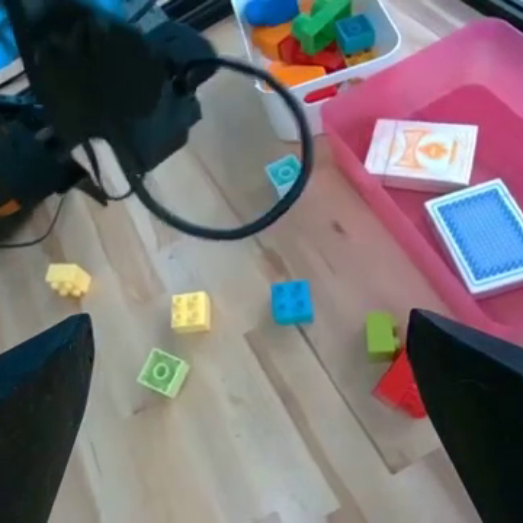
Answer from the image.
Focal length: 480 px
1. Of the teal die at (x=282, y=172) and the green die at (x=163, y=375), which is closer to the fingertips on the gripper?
The green die
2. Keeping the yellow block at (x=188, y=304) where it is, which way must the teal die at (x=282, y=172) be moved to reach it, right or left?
Left
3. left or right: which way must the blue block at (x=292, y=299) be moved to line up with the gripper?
Left
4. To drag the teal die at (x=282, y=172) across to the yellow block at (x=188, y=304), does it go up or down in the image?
Down
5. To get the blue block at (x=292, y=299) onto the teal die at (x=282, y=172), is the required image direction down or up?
Up
